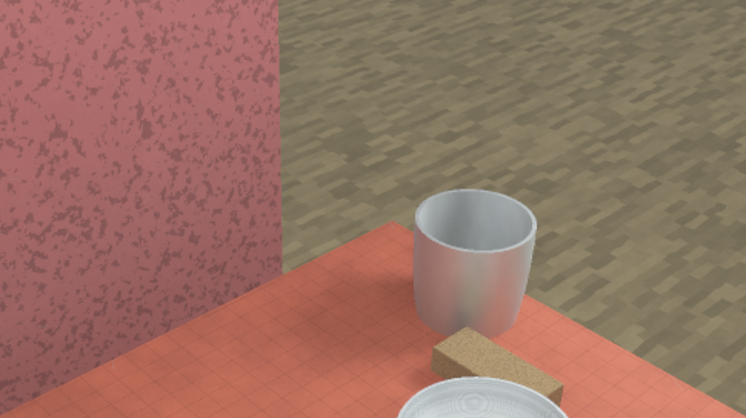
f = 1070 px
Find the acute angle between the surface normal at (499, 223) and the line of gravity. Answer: approx. 89°
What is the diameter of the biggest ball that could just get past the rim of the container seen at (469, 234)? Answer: approx. 115 millimetres
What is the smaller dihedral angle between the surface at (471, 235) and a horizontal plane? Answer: approx. 87°
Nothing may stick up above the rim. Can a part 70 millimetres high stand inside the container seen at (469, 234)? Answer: yes
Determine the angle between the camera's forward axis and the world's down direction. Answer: approx. 59°
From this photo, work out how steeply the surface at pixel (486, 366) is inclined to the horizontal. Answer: approx. 0°
